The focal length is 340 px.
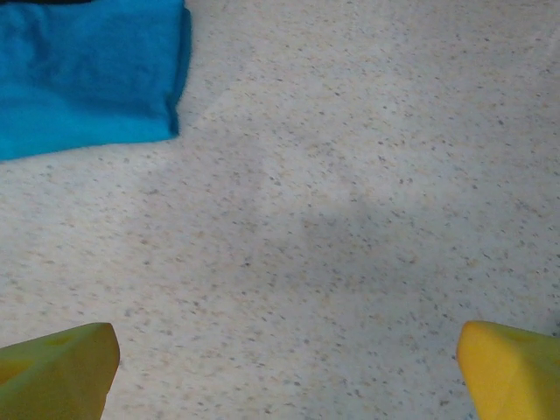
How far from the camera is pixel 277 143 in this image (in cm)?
28.9

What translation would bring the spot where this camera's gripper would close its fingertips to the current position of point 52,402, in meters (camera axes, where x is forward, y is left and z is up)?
(-0.023, 0.048, -0.004)

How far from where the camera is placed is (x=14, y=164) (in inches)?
12.14

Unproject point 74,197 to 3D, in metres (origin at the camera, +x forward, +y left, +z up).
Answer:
(0.283, 0.172, 0.014)

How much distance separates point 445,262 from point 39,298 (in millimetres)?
284

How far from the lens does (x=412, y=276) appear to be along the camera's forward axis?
224mm

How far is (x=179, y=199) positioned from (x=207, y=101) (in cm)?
10.7

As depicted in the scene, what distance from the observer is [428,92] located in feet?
0.981

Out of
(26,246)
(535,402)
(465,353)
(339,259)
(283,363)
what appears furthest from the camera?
(26,246)

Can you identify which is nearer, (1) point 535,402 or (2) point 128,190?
(1) point 535,402

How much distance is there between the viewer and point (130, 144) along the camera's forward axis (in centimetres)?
30.5

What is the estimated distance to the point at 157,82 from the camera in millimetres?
315

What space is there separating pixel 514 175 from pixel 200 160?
24.4cm

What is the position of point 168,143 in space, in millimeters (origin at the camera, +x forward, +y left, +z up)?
(300, 99, 61)

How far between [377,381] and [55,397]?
0.568ft

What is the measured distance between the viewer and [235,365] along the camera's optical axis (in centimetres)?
20.9

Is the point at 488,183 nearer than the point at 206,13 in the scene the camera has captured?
Yes

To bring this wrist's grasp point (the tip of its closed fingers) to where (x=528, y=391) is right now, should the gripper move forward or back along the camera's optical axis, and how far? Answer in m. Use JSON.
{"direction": "back", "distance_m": 0.025}

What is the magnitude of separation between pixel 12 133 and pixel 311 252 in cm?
26.8

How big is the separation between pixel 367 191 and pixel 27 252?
26.6cm

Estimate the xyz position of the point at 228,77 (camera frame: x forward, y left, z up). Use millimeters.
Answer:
(334, 51, 133)

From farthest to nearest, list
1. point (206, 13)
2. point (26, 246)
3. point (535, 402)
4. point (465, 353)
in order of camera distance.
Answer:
point (206, 13)
point (26, 246)
point (465, 353)
point (535, 402)

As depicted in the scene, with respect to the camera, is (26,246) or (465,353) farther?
(26,246)

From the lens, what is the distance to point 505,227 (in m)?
0.233

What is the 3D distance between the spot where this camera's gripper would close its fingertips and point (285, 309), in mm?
132

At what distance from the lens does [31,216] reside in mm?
278

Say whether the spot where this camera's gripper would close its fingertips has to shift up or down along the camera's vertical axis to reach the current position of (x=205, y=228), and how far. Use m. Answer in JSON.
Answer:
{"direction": "up", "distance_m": 0.023}
